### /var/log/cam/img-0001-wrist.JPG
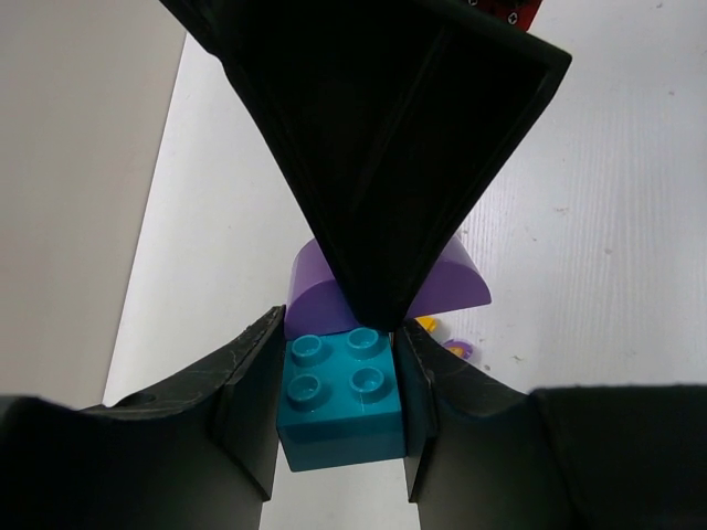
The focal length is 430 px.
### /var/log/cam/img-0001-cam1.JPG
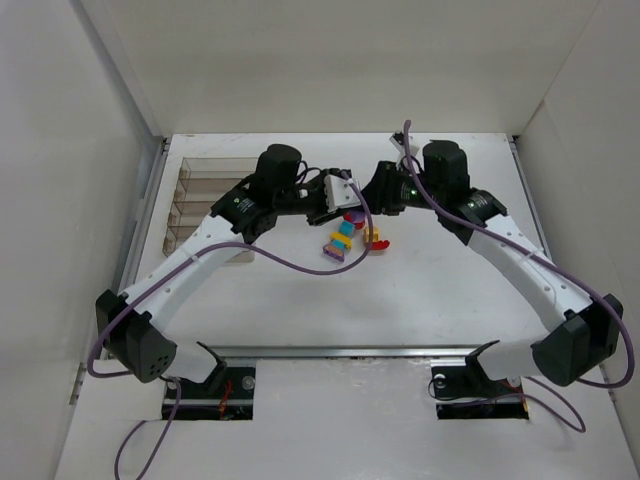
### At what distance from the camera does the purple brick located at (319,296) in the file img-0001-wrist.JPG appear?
123 mm

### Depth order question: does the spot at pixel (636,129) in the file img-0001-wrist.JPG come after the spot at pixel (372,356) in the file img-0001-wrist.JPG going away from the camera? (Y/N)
Y

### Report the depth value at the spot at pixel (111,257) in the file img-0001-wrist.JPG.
578 mm

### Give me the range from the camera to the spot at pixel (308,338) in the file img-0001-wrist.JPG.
124 mm

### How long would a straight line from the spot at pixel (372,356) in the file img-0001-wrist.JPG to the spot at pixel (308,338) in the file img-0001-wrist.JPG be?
20 mm

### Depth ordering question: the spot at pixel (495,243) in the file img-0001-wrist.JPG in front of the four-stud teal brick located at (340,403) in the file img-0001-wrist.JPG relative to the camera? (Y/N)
N

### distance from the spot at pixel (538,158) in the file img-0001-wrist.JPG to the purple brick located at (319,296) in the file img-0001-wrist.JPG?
356 mm

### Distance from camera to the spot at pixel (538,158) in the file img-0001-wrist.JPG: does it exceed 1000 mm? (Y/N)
N

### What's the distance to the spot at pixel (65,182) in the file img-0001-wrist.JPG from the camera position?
520 mm

